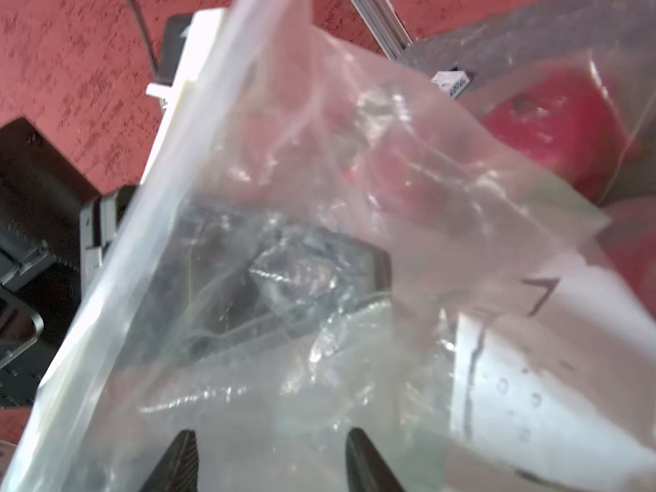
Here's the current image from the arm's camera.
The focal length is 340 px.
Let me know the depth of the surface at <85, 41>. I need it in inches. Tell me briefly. Around 17.9 in.
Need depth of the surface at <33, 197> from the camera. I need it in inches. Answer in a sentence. The surface at <33, 197> sits about 5.9 in away.
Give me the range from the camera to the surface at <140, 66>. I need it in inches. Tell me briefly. Close to 19.6 in.
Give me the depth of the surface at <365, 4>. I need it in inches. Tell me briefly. Roughly 25.1 in from the viewpoint.
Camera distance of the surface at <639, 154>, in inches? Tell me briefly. Close to 8.8 in.
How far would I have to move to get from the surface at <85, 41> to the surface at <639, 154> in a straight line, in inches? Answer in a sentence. My estimate is 24.5 in.
